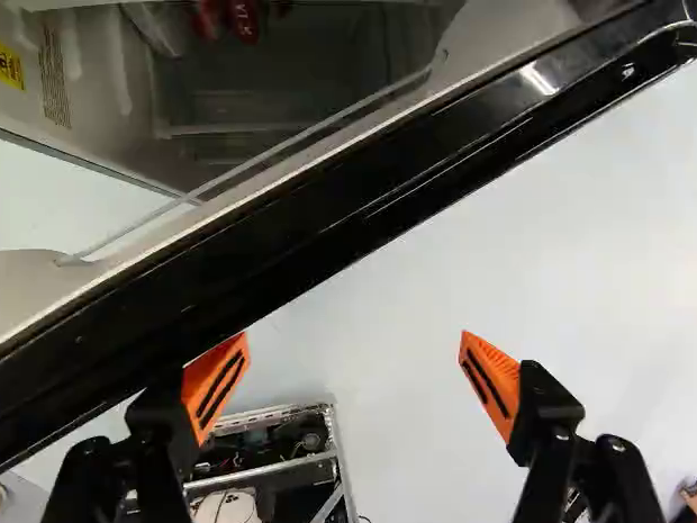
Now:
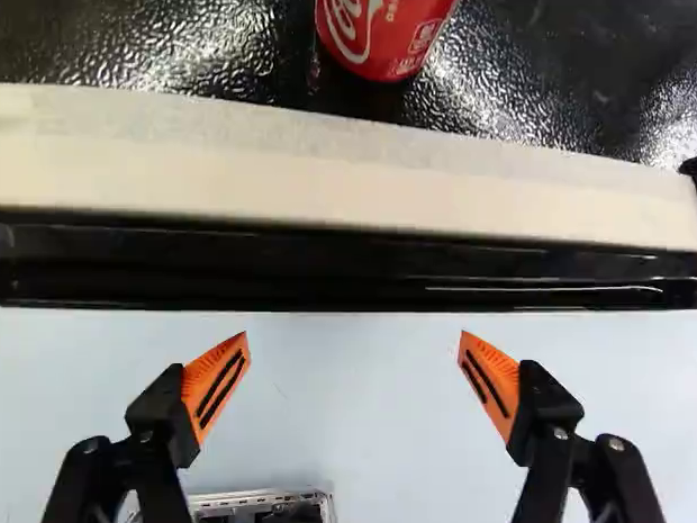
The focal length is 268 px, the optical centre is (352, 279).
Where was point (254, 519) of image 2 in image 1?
[266, 431]
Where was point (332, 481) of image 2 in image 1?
[333, 393]
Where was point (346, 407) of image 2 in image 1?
[339, 328]
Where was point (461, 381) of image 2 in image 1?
[452, 291]
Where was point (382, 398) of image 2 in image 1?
[374, 316]
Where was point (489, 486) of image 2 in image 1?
hidden
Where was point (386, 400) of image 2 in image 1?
[377, 317]
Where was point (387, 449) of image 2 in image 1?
[383, 361]
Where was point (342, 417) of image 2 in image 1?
[336, 337]
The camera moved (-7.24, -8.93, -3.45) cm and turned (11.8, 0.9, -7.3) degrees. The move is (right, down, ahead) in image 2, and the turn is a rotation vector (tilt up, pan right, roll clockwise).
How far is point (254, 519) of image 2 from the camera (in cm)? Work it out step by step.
Match in image 1: (266, 431)
Lens distortion: small
With the camera's turn undone = (266, 431) rotated by (-11.8, -0.9, 7.3) degrees = (222, 501)
Parallax in x = 222 - 254 = -32 px
Pixels from centre = 222 - 352 = -130 px
Depth = (focal length * move right - pixels from centre * move ahead) / parallax = (268 * (-7.24) - (-130) * (-3.45)) / (-32) = (-1940.32 - 448.5) / (-32) = -2388.82 / (-32) = 74.7 cm
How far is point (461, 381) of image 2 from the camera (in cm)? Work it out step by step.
Match in image 1: (452, 291)
Lens distortion: small
With the camera's turn undone = (452, 291) rotated by (-11.8, -0.9, 7.3) degrees = (445, 360)
Parallax in y = 360 - 381 = -21 px
Pixels from centre = 360 - 279 = 81 px
Depth = (focal length * move down - pixels from centre * move ahead) / parallax = (268 * (-8.93) - 81 * (-3.45)) / (-21) = (-2393.24 - (-279.45)) / (-21) = -2113.79 / (-21) = 100.7 cm
